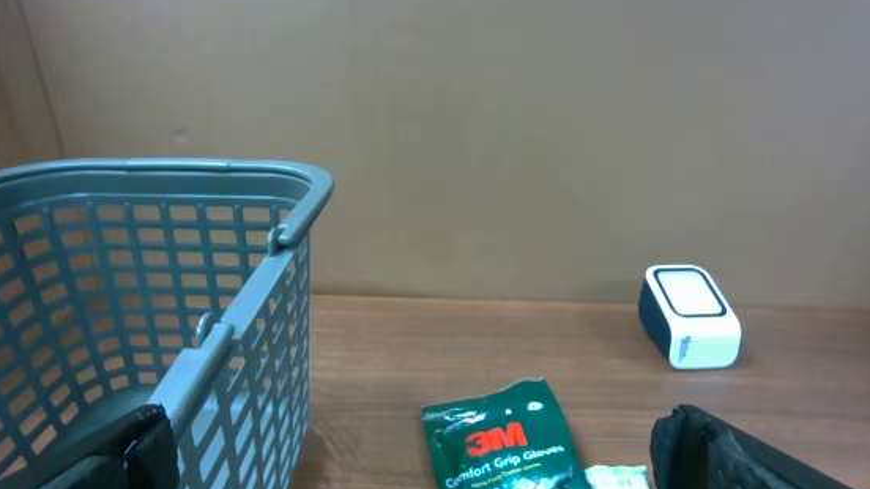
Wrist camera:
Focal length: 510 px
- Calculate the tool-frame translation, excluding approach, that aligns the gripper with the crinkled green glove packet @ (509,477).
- It's 77 mm right and 302 mm down in the gripper's frame.
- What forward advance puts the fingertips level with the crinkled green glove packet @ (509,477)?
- It's 243 mm.
